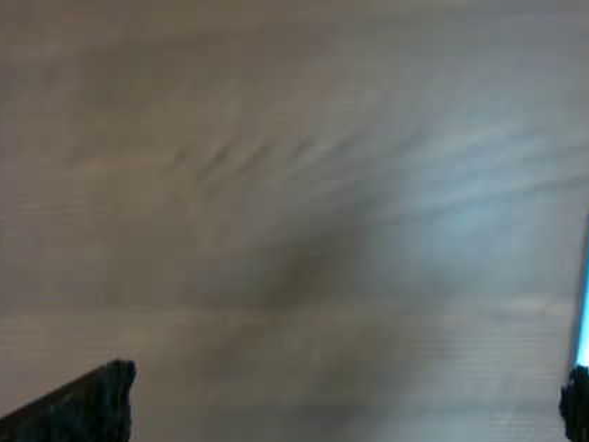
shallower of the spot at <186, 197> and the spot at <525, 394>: the spot at <525, 394>
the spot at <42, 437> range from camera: 7.3 cm
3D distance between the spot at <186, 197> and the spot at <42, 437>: 28.9 cm
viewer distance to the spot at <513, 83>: 30.8 cm
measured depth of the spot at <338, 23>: 33.7 cm
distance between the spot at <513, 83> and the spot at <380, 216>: 13.3 cm
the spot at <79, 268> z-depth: 37.1 cm
